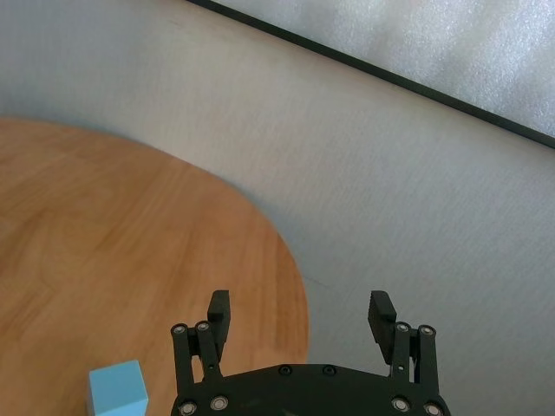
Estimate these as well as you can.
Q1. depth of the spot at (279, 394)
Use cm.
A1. 10.0 centimetres

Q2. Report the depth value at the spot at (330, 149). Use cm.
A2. 52.3 centimetres

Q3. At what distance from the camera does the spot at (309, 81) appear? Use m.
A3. 0.492 metres

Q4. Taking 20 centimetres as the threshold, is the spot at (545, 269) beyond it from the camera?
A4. yes

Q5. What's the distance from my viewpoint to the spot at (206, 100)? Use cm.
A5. 54.4 centimetres

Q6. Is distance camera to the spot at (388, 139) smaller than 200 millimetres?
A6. no

